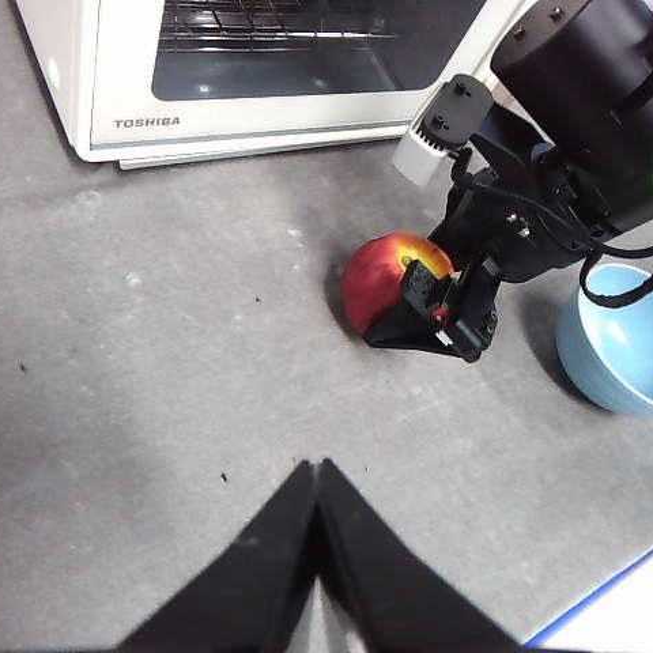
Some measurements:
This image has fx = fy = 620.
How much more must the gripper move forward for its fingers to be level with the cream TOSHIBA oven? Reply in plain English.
Projected onto the approach axis, the distance from the fingertips to the cream TOSHIBA oven comes to 26.5 cm.
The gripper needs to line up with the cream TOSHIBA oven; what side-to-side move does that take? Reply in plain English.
Measured left/right from the fingertips, the cream TOSHIBA oven sits 10.3 cm left.
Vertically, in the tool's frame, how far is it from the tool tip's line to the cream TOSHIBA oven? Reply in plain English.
Looking through the wrist camera, the vertical separation between the gripper's forward line and the cream TOSHIBA oven is 8.4 cm up.
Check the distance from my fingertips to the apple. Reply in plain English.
Right now, the apple is 27.3 cm from the gripper tips.
